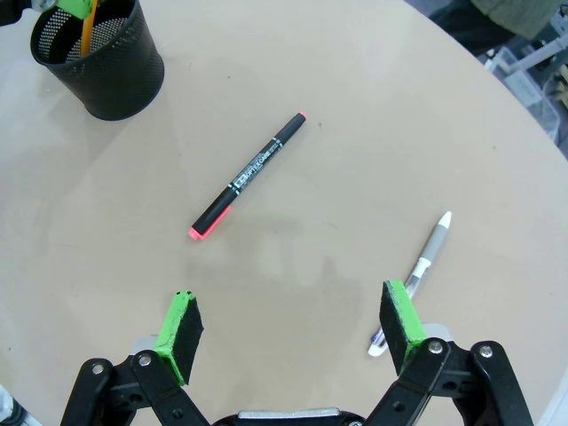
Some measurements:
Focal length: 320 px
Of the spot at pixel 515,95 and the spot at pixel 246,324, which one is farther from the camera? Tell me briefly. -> The spot at pixel 515,95, it's more distant.
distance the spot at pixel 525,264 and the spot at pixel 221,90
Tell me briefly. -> Best guess: 35.7 centimeters.
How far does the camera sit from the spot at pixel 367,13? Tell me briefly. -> Close to 28.1 centimeters.
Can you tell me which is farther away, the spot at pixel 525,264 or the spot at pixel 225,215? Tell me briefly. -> The farther one is the spot at pixel 525,264.
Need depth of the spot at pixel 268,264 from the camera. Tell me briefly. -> 24.6 centimeters.
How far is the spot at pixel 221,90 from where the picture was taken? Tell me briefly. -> It's about 25.3 centimeters away.
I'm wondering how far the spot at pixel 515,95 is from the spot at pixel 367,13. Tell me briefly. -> Roughly 158.4 centimeters in a straight line.
